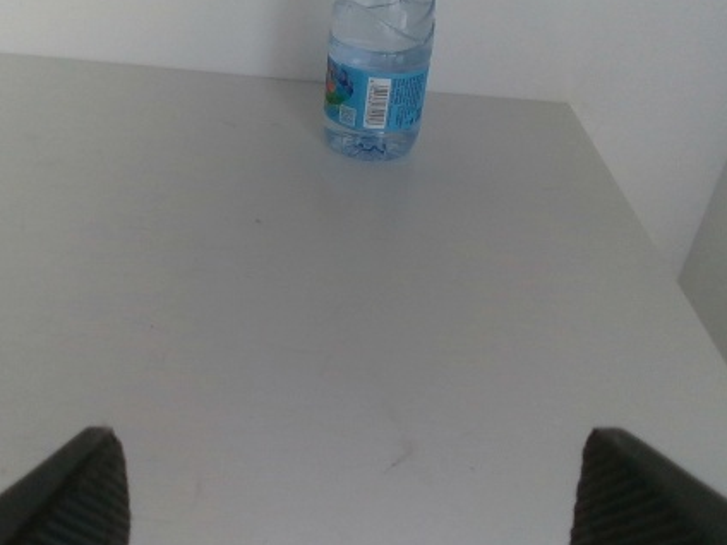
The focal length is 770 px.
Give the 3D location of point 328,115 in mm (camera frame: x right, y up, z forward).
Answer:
(-23, 104, 515)

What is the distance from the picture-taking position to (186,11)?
1.955 feet

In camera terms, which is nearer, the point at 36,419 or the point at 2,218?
the point at 36,419

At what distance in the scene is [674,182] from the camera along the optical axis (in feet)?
2.31

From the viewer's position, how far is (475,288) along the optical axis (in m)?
0.42

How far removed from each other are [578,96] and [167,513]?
502mm

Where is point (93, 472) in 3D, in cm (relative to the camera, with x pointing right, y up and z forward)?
(-3.5, -2.6, 9.8)

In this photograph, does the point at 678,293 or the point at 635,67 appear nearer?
the point at 678,293

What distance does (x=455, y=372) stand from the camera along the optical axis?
365 millimetres

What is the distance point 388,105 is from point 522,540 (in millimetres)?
289

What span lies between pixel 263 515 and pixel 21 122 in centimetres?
35.5

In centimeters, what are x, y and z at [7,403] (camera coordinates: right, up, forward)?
(-14.7, -5.4, 31.4)

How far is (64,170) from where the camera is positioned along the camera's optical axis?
0.47 metres

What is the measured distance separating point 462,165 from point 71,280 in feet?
0.92

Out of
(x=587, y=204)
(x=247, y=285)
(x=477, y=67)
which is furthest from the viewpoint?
(x=477, y=67)

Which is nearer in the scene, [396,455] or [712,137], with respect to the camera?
[396,455]

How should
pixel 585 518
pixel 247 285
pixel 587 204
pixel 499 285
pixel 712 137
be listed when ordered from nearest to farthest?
pixel 585 518
pixel 247 285
pixel 499 285
pixel 587 204
pixel 712 137

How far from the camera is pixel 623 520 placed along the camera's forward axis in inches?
4.12

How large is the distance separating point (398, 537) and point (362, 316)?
12.9cm

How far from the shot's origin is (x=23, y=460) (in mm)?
292

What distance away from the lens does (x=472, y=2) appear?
0.60 m

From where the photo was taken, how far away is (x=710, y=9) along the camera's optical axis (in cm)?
61.4

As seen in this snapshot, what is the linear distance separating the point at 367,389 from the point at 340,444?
1.42 inches
